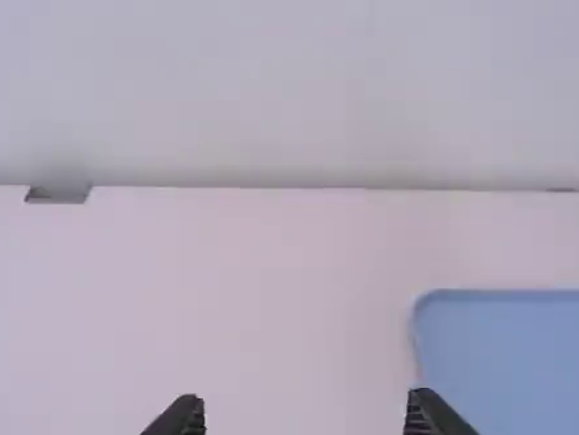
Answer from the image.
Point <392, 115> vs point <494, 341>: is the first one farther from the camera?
yes
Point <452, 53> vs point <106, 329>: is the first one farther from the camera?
yes
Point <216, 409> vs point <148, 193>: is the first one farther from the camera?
no
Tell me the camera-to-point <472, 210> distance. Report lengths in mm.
552mm
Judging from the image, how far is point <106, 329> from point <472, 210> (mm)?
385mm
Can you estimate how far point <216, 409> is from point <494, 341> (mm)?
229mm
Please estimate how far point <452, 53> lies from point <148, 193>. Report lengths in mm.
347mm
